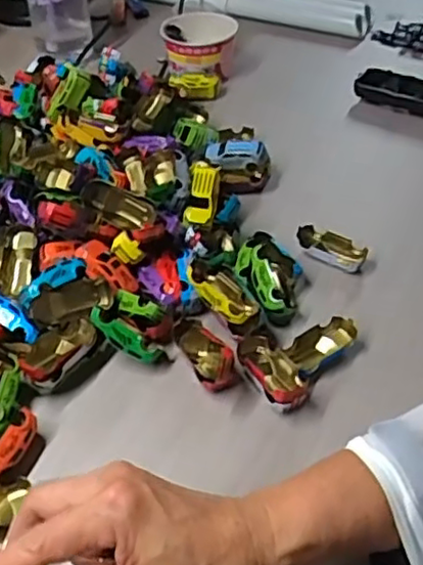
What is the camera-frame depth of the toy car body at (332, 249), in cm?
60.8
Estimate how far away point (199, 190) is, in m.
0.601
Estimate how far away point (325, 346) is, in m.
0.506
